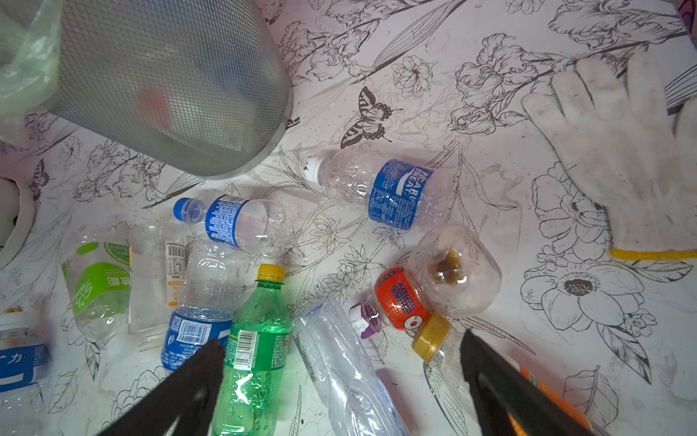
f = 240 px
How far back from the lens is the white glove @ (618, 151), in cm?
25.5 centimeters

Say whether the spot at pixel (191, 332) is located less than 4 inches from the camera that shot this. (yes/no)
no

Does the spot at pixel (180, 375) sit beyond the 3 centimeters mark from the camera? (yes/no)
yes

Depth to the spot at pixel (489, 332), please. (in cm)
24.4 centimeters

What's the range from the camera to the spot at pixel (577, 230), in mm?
250 millimeters

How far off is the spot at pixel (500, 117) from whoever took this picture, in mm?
295 millimeters

